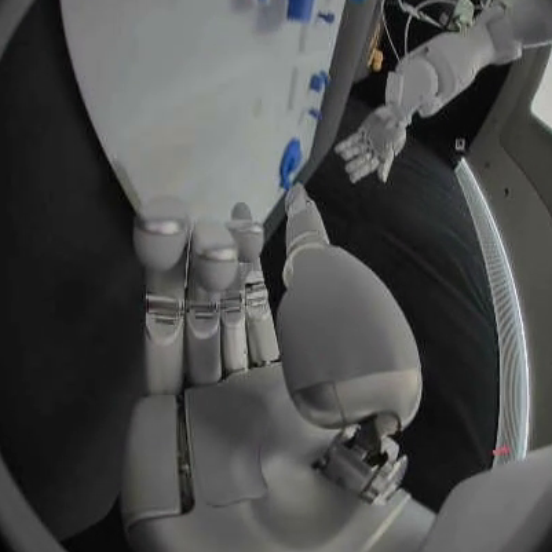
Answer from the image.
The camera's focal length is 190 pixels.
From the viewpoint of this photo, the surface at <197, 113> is 10.5 centimeters away.
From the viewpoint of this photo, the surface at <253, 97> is 14.7 centimeters away.
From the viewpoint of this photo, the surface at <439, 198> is 137.9 centimeters away.
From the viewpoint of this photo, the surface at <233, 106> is 13.2 centimeters away.
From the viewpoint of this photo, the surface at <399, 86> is 22.8 centimeters away.
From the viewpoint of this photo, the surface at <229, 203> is 20.8 centimeters away.
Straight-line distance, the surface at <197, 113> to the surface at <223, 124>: 3.2 centimeters.
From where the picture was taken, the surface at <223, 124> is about 13.3 centimeters away.
